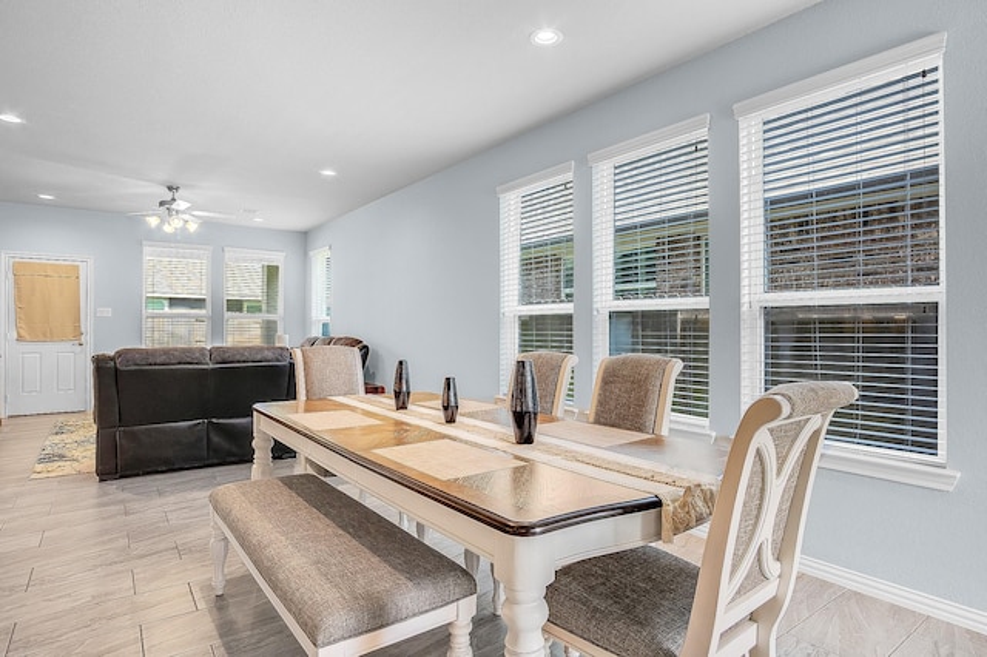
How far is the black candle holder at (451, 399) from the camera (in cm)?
204.3
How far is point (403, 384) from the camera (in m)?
2.369
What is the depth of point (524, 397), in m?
1.671
